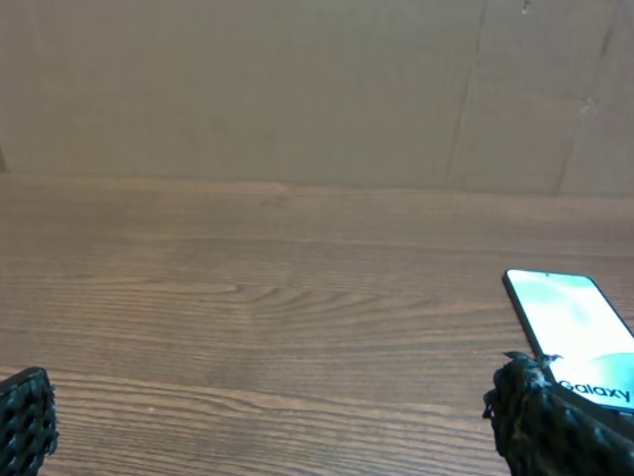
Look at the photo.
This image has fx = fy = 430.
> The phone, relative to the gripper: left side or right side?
right
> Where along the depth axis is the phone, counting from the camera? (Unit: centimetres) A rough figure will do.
roughly 30 cm
